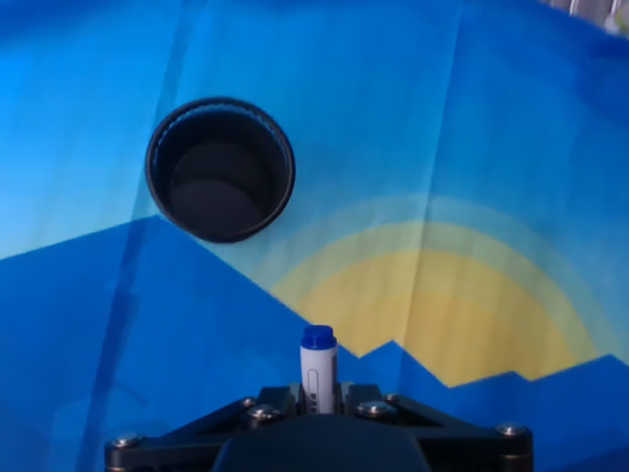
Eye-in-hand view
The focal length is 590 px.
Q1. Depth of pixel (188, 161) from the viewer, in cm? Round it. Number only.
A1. 45

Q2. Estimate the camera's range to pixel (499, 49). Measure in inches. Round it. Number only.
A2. 20

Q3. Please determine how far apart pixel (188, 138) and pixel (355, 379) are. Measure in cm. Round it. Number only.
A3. 22

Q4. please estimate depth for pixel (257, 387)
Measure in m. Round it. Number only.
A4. 0.44

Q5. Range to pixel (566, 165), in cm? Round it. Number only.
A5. 50

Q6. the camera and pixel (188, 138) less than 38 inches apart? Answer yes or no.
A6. yes

